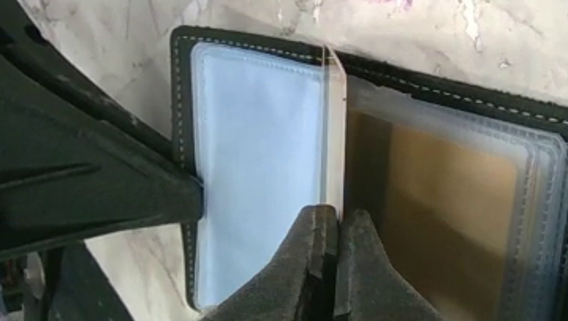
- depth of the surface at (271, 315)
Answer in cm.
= 8.9
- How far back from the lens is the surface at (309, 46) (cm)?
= 19.3
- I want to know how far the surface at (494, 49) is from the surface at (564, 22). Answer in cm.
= 1.8
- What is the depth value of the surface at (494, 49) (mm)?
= 144
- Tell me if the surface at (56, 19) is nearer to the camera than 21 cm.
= no
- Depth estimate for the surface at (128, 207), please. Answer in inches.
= 9.1
